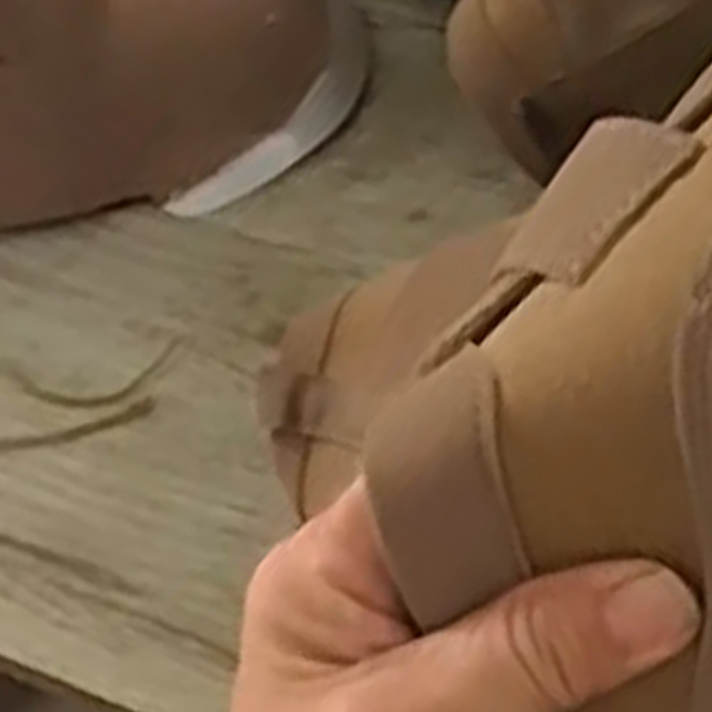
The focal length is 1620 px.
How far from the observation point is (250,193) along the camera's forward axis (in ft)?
2.252

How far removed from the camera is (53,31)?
65.7 centimetres

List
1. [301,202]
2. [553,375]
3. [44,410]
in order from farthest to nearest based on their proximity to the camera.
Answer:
1. [301,202]
2. [44,410]
3. [553,375]

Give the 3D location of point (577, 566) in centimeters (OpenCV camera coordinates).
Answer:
(3.7, 3.5, 27.3)

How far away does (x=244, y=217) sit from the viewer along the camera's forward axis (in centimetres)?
68.4

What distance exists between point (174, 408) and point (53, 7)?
0.175m

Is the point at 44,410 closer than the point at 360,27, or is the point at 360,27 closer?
the point at 44,410

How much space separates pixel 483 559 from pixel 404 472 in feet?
0.065

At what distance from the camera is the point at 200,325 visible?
25.17 inches

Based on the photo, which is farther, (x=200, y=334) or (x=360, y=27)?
(x=360, y=27)

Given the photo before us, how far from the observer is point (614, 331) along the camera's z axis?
259 mm

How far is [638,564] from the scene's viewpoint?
0.265 meters

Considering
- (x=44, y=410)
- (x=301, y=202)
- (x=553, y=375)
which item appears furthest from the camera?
(x=301, y=202)

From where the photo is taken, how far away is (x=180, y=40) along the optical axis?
67.7 cm

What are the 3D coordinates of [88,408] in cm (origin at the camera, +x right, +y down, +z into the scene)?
(-10.0, 1.9, 61.9)

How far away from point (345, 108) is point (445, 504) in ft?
1.459

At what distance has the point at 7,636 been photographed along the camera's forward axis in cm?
56.2

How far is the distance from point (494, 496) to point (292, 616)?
0.140 ft

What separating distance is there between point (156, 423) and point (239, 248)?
94mm

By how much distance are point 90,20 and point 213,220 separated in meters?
0.096

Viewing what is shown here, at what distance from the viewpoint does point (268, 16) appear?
2.250 ft

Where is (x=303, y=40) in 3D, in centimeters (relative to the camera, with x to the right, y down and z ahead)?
(-2.2, -13.5, 68.8)
